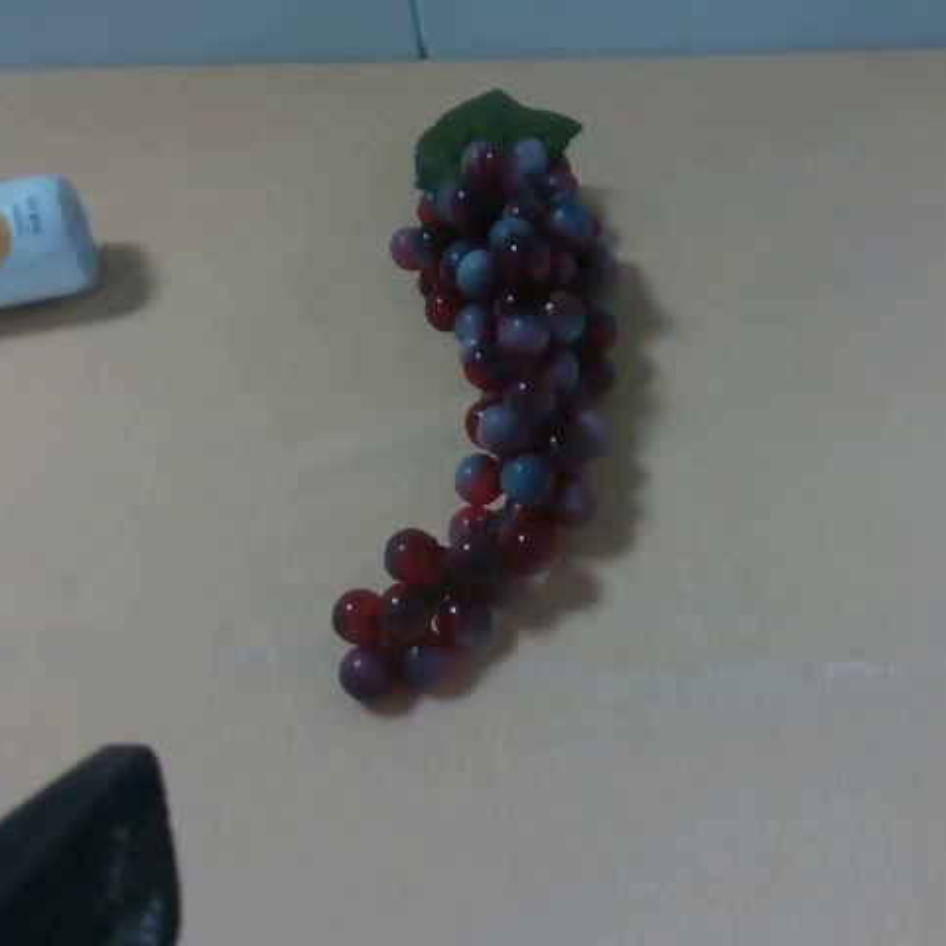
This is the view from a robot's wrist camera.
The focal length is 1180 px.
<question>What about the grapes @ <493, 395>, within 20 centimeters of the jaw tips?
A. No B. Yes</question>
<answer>A</answer>
